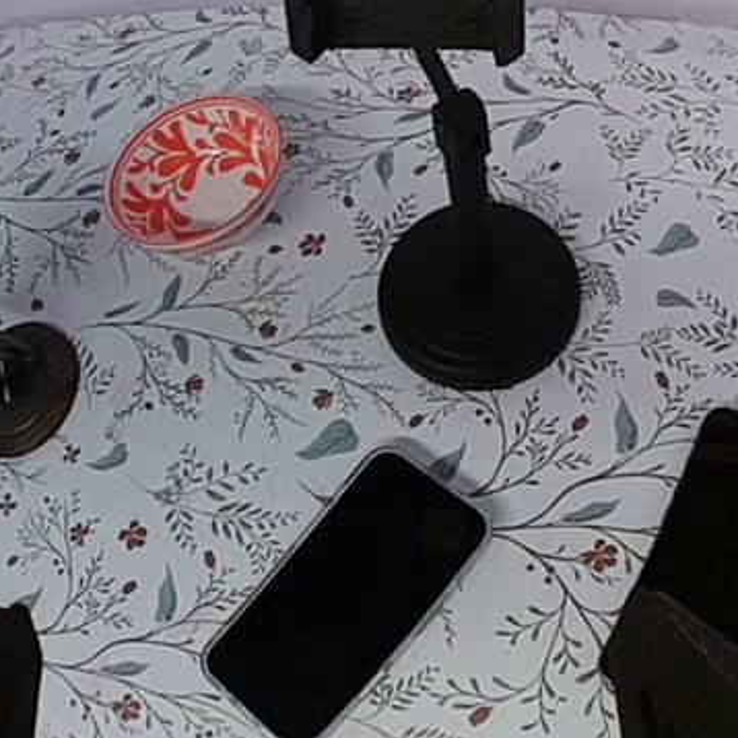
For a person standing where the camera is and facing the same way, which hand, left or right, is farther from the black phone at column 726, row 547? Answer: left
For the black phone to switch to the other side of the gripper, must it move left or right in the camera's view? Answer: left
